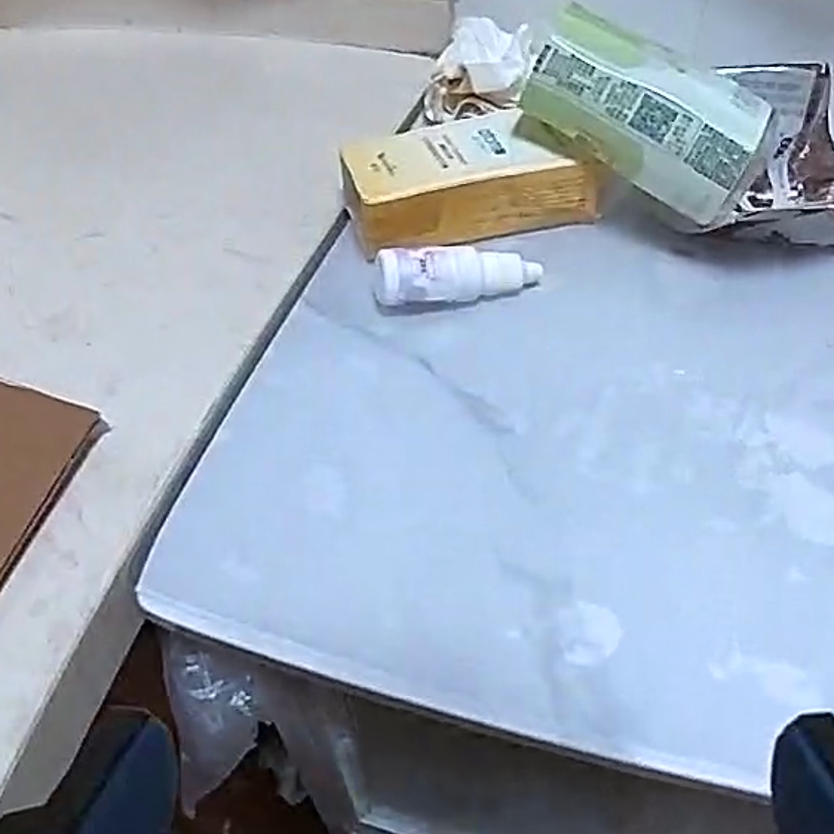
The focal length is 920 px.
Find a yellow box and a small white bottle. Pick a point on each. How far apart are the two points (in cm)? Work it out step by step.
Yellow box: pixel (474, 195), depth: about 39.1 cm
Small white bottle: pixel (451, 276), depth: about 38.3 cm
Gap in the image plane: about 4.0 cm
Depth gap = 39.1 - 38.3 = 0.8 cm
Straight-line distance = sqrt(gap in the image plane^2 + depth gap^2) = sqrt(4.0^2 + 0.8^2) = 4.1 cm
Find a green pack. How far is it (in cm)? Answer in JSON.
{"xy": [637, 120], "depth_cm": 36.1}
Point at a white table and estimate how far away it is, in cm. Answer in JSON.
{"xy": [652, 573], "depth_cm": 32.3}
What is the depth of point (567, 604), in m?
0.315
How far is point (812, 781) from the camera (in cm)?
10.0
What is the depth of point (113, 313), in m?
0.388
